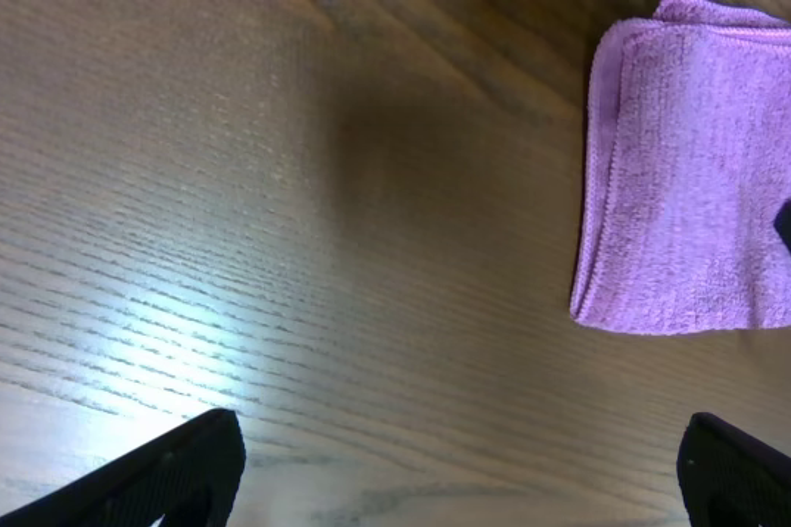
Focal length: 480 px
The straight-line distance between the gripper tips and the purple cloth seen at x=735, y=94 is 0.24 meters.
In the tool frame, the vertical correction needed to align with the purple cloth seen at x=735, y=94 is 0.04 meters up.
